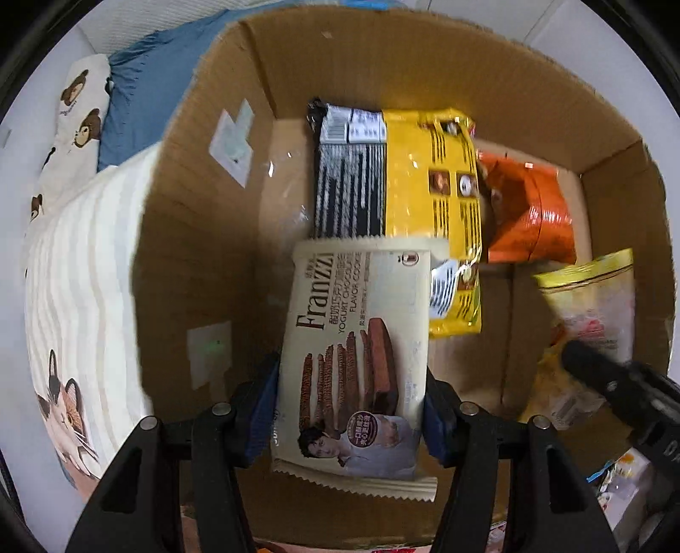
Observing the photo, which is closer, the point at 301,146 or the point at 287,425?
the point at 287,425

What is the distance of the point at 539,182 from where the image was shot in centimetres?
13.6

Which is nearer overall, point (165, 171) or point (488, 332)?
point (165, 171)

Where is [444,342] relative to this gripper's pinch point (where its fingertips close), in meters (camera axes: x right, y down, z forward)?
(0.070, 0.004, 0.040)

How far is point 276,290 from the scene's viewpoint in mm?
172

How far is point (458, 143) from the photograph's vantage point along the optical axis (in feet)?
0.459

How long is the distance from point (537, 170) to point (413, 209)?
0.115 metres

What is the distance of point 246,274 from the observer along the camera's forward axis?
160 mm

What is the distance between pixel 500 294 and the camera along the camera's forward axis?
171 mm

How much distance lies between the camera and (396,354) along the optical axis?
0.086 m

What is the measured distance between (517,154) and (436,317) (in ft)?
0.568

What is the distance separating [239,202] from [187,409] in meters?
0.118

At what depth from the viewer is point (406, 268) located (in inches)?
3.80

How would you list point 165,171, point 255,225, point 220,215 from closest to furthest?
point 165,171 → point 220,215 → point 255,225

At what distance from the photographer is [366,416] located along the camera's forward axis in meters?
0.080

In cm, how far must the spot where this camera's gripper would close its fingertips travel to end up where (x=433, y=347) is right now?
7.4

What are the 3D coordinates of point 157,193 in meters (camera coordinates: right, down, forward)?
(-0.071, -0.036, 0.076)

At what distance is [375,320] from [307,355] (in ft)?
0.091

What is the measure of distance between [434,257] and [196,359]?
0.116m

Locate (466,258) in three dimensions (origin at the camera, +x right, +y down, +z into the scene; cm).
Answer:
(6.9, -1.6, 13.7)

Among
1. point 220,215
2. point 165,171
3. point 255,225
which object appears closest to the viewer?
point 165,171

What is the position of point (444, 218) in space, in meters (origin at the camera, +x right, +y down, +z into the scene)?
(0.057, -0.040, 0.138)

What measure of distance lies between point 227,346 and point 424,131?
0.181m

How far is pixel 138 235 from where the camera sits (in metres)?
0.070

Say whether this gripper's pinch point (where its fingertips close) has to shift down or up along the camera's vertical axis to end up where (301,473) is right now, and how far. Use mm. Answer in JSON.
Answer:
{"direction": "down", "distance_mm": 35}

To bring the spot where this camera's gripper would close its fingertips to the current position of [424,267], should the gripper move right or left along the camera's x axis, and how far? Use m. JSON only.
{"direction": "right", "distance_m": 0.030}
